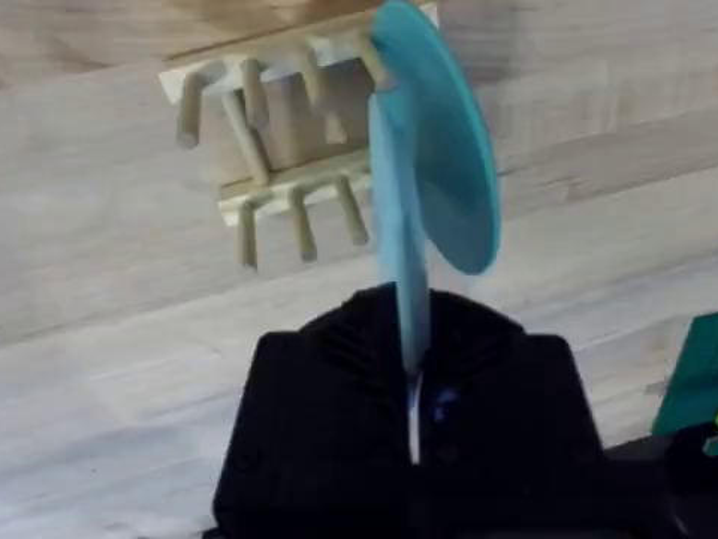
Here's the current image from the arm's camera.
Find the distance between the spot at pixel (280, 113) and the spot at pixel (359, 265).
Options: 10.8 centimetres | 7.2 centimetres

10.8 centimetres

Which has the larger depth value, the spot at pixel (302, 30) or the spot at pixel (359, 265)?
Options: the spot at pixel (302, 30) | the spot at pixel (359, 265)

the spot at pixel (359, 265)

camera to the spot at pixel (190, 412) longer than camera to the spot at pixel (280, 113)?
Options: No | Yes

Yes

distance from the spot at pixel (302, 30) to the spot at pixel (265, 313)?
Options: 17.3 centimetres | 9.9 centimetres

17.3 centimetres

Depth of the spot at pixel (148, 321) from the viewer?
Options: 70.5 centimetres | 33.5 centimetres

33.5 centimetres

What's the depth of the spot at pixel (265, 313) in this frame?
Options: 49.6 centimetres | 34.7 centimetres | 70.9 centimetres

34.7 centimetres

